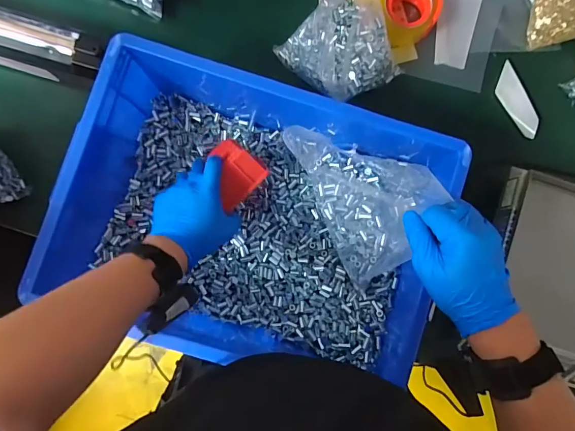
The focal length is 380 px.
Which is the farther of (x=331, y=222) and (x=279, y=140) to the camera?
(x=279, y=140)

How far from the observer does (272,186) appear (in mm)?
618

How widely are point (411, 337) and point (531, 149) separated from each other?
487 mm

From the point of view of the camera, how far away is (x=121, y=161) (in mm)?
576

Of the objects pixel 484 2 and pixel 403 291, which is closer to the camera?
pixel 403 291

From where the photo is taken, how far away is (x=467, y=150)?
1.548ft

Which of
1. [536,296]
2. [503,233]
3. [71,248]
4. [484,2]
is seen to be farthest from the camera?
[536,296]

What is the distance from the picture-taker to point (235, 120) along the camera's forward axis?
24.59 inches

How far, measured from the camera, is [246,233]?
24.87 inches

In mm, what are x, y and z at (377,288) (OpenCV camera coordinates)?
(130, 105, 543)

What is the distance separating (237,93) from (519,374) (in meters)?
0.53

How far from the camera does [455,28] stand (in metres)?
0.66

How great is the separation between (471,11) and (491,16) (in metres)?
0.03

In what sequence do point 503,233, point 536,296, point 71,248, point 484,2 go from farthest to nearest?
point 536,296 → point 484,2 → point 503,233 → point 71,248

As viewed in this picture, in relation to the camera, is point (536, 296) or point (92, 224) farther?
point (536, 296)

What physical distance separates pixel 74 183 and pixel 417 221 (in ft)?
1.34

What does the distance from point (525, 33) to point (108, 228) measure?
769mm

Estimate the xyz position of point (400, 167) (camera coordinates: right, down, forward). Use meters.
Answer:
(0.171, -0.071, 0.570)

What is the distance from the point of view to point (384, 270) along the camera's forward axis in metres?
0.55

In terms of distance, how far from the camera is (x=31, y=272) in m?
0.47

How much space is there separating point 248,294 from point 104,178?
269 millimetres

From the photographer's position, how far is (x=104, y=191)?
0.56m

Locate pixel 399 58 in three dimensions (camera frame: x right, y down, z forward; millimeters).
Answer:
(199, -278, 672)
